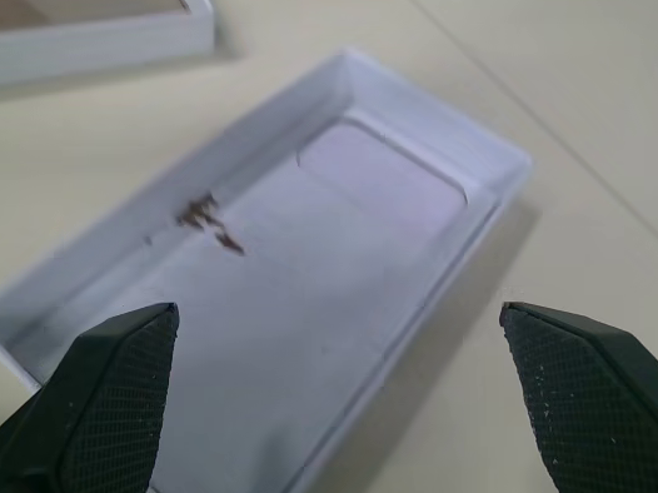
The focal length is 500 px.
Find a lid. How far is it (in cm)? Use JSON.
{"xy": [290, 300], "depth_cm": 19.3}
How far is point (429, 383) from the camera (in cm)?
17.5
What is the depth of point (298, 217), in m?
0.217
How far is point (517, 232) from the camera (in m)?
0.227
